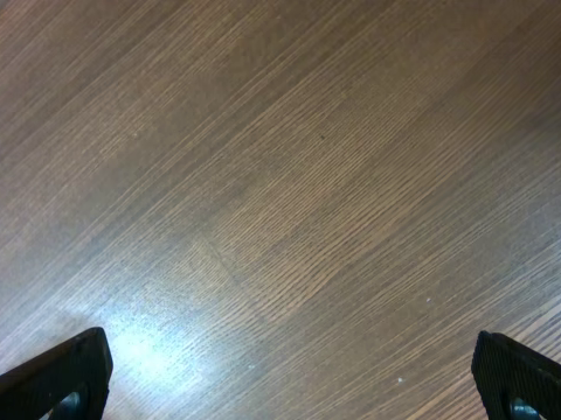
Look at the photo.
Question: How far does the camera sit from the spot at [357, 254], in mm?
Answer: 300 millimetres

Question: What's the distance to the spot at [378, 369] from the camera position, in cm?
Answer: 30 centimetres

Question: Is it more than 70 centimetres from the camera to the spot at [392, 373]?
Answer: No

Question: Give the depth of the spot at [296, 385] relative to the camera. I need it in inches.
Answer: 12 inches

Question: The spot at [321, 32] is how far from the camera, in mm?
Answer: 307 millimetres

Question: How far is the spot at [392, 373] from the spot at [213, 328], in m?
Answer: 0.15 metres

